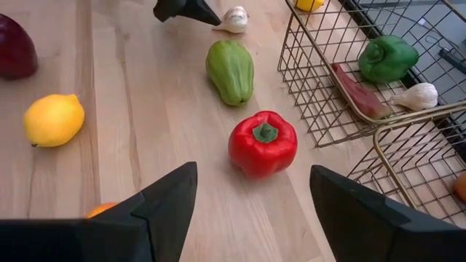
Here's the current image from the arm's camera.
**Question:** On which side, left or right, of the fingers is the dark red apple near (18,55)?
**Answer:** Left.

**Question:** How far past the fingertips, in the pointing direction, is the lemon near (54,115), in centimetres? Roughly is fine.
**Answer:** 16 cm.

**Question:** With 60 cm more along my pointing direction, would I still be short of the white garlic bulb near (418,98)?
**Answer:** No.

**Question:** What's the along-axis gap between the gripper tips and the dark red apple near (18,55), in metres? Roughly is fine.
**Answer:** 0.22 m.

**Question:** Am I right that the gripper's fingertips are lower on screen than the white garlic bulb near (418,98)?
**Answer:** Yes.

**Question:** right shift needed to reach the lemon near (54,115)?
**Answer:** No.

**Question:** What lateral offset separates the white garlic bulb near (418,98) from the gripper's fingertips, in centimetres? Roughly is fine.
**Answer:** Right: 29 cm.

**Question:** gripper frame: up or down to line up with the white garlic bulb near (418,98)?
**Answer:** Down.

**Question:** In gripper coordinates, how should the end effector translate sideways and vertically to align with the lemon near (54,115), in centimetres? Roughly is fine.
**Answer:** Left: 22 cm, then down: 2 cm.

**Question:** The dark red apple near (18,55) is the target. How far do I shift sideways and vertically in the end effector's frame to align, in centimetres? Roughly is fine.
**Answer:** Left: 29 cm, then up: 4 cm.

